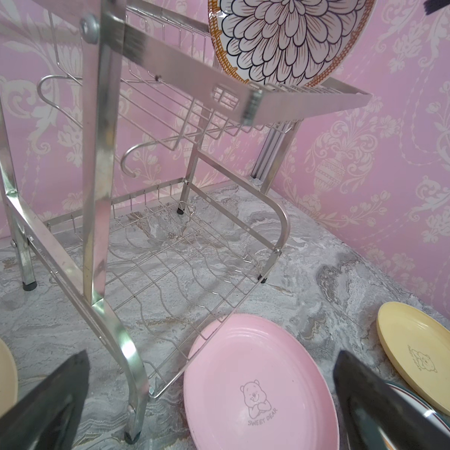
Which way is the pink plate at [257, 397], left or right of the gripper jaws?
right
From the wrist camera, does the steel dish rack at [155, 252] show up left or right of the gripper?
left
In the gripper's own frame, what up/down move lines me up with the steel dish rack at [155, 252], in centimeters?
down 17.3
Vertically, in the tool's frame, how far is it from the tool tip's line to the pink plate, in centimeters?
down 25.8
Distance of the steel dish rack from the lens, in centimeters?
47.1
